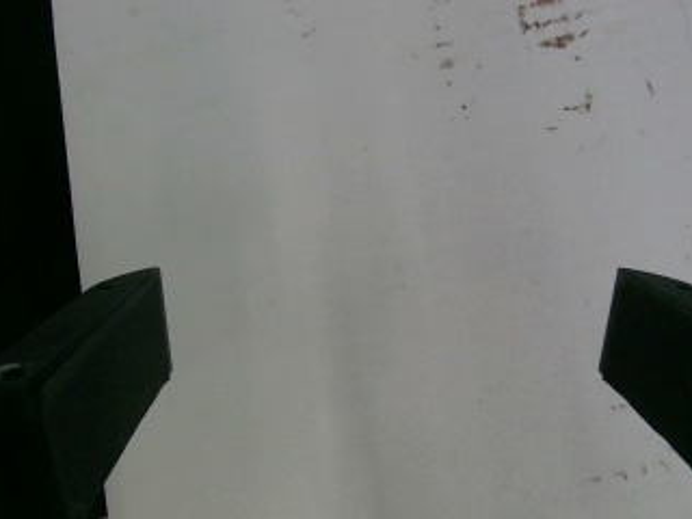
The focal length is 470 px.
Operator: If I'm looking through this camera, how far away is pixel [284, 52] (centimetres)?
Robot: 22.5 cm
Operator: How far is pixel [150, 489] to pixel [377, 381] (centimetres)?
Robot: 10.8 cm
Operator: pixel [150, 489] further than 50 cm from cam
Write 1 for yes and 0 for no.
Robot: 0
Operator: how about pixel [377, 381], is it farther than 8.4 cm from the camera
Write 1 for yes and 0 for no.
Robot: 1
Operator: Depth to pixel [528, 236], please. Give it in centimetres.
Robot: 21.2 cm
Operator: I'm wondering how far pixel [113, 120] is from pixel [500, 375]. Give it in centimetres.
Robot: 21.4 cm
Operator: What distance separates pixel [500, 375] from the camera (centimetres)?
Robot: 20.4 cm
